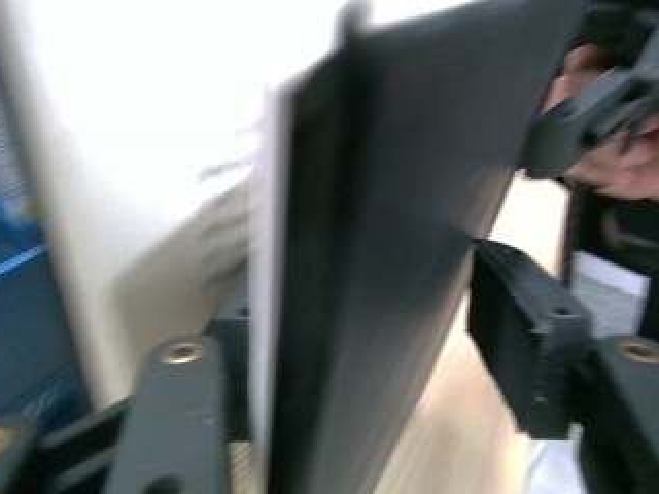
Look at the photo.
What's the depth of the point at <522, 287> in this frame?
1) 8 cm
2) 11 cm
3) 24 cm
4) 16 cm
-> 1)
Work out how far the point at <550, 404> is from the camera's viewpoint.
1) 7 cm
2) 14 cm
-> 1)
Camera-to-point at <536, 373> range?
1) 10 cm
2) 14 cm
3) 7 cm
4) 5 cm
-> 3)
